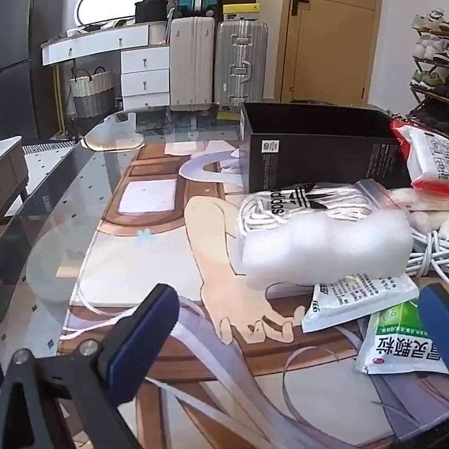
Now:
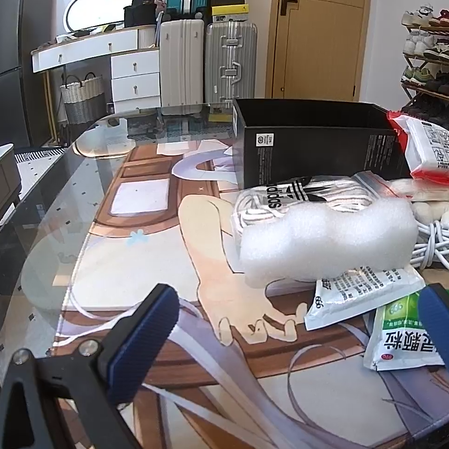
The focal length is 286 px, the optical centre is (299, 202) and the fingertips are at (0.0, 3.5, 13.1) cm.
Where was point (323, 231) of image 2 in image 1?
[322, 240]
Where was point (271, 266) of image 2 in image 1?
[271, 270]
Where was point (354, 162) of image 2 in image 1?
[357, 170]
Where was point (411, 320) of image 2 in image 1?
[404, 327]
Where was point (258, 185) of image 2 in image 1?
[262, 190]
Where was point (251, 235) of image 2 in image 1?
[253, 241]
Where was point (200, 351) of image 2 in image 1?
[201, 349]
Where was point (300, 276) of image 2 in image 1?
[299, 280]
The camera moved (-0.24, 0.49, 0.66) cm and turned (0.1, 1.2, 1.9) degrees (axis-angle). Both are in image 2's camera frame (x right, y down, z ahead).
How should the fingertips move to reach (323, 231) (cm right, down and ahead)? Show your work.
Same point in image 1: (322, 240)
Lens distortion: small
Without the rotation = (322, 240) rotated by (-0.1, -1.2, -1.9) degrees = (317, 240)
Shift in y = 240 - 231 = 9 px, too small to triangulate
Depth by eye ≈ 13.6 cm
Right of the camera = (x - centre x) × depth / focal length = (323 - 299) × 13.6 / 286 = 1.1 cm
Down from the camera = (y - centre y) × depth / focal length = (231 - 202) × 13.6 / 286 = 1.4 cm
Offset = (right, down, depth) - fingertips = (1.1, 1.4, 13.6) - (0.0, 3.5, 13.1) = (1.1, -2.1, 0.5) cm
Is that point where the fingertips would close? no
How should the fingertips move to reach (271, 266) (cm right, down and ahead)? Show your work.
Same point in image 1: (271, 270)
Lens distortion: small
Without the rotation = (271, 270) rotated by (-0.1, -1.2, -1.9) degrees = (267, 272)
Shift in y = 272 - 266 = 6 px, too small to triangulate
Depth by eye ≈ 14.1 cm
Right of the camera = (x - centre x) × depth / focal length = (271 - 299) × 14.1 / 286 = -1.4 cm
Down from the camera = (y - centre y) × depth / focal length = (266 - 202) × 14.1 / 286 = 3.2 cm
Offset = (right, down, depth) - fingertips = (-1.4, 3.2, 14.1) - (0.0, 3.5, 13.1) = (-1.4, -0.3, 1.0) cm
Is that point where the fingertips would close? maybe
